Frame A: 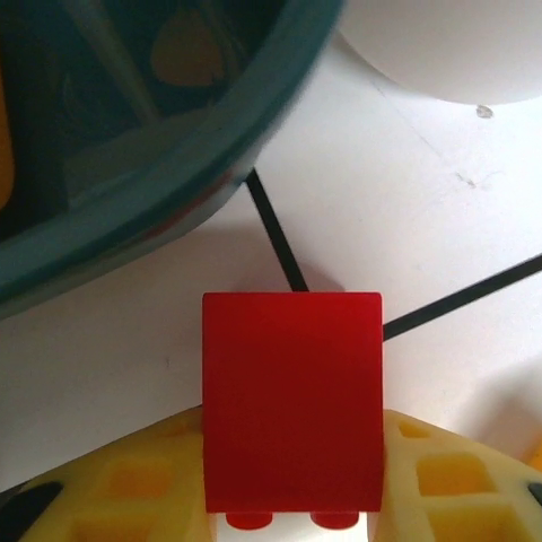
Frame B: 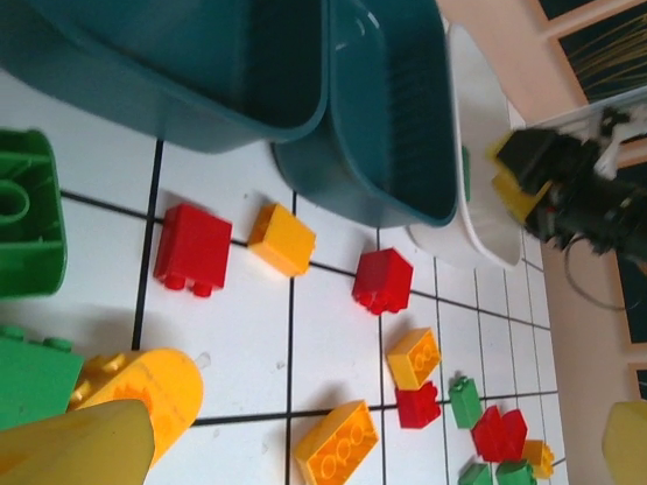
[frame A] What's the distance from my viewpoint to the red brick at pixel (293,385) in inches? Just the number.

2.9

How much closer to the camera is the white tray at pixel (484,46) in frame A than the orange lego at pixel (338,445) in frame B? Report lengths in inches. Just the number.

7.0

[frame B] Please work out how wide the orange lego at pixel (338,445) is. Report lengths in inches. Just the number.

1.5

